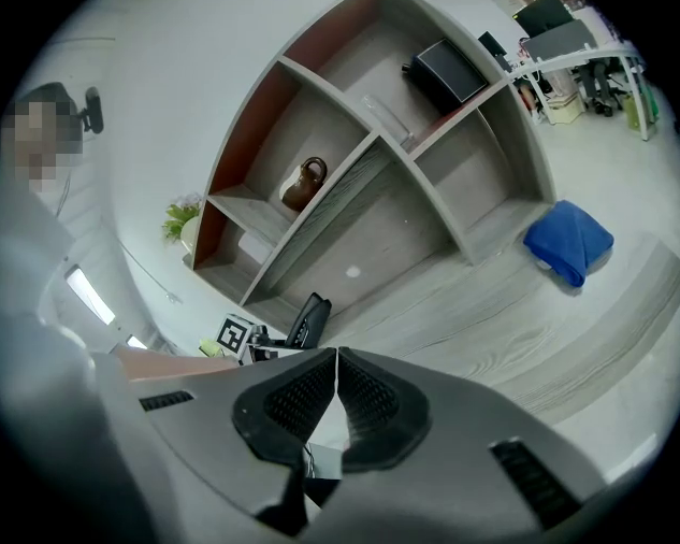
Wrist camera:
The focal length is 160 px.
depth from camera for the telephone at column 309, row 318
about 32.3 cm
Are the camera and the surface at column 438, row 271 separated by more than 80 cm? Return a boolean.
false
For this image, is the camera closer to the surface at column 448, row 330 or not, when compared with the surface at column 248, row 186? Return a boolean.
true
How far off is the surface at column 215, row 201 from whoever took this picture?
about 29.7 cm
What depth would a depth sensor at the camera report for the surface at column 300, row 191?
about 31.2 cm
